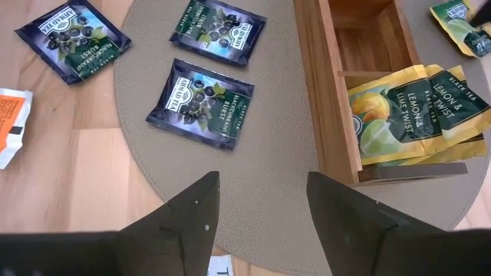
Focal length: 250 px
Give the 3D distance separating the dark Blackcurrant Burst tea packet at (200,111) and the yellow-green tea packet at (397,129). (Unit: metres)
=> 0.153 metres
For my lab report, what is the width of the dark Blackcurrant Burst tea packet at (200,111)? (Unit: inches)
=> 2.9 inches
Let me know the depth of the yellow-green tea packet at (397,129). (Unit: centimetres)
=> 18.0 centimetres
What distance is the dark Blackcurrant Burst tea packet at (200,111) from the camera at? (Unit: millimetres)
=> 212 millimetres
